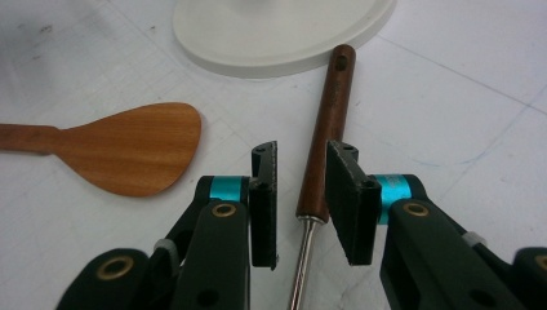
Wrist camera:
Input: How far away from the viewer does point [356, 105] sit?
Output: 0.183m
Input: What's the camera's distance to the brown wooden handle at [329, 122]?
Output: 0.163m
Input: How far back is point [316, 40] relative to point [149, 185], as seen by the camera?
Output: 0.032m
Input: Quick one: point [19, 106] or point [440, 40], which is farther out from the camera?
Output: Point [19, 106]
